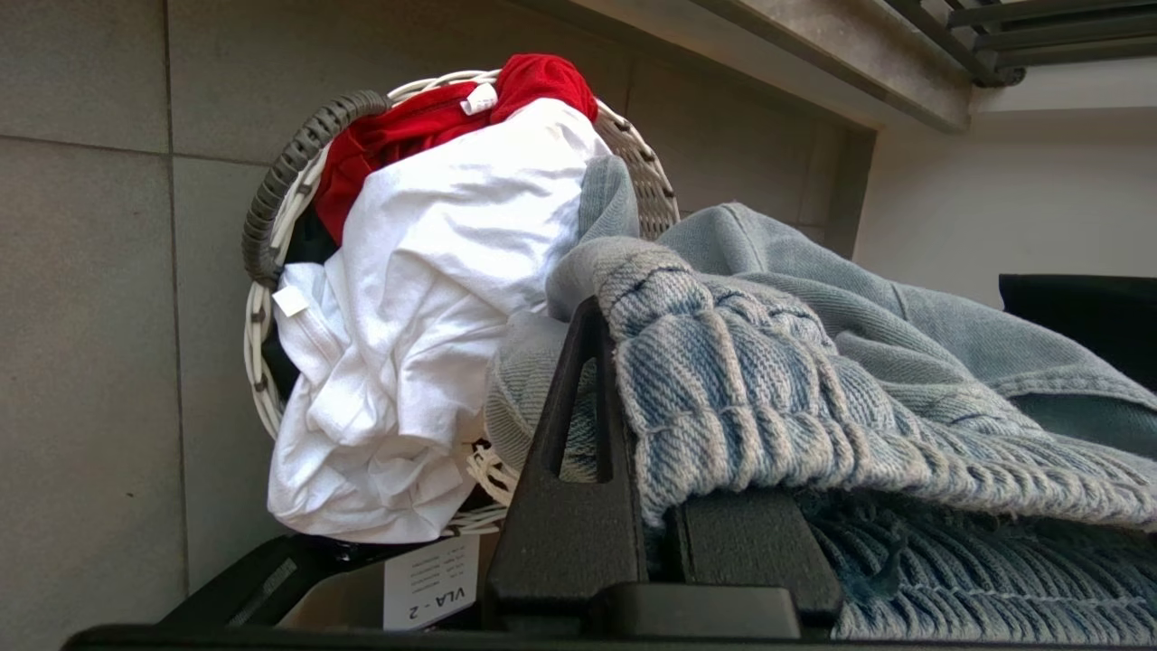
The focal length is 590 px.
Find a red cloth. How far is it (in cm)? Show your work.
Location: (427, 120)
Edge pixels: (314, 198), (577, 71)
Size in the image = √((577 − 314)² + (198 − 71)²) = 292 px
True size ≈ 18.6 cm
Depth = focal length × true size ÷ size in the image = 590 × 18.6 ÷ 292 = 37.6 cm
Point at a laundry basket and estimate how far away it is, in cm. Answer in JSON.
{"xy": [286, 179], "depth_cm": 29.0}
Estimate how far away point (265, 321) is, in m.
0.357
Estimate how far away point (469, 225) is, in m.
0.348
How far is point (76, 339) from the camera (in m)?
0.554
